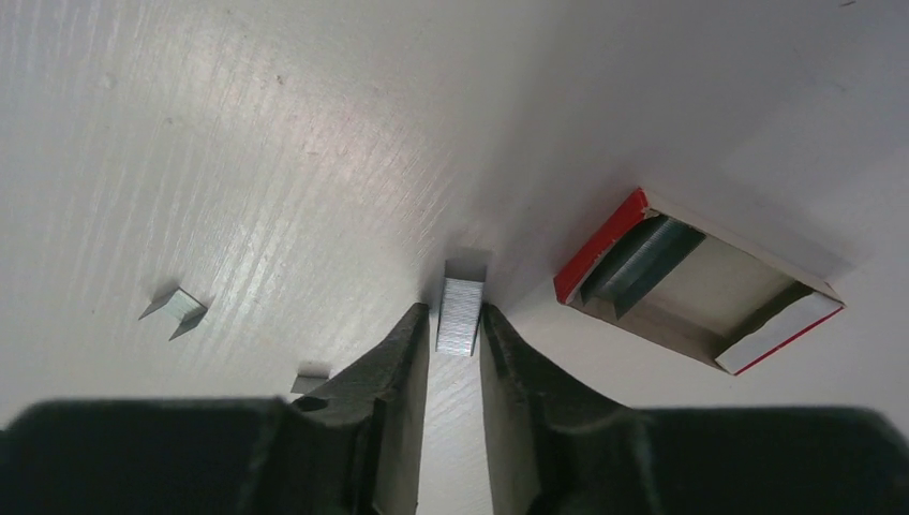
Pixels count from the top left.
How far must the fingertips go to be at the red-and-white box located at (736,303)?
86 mm
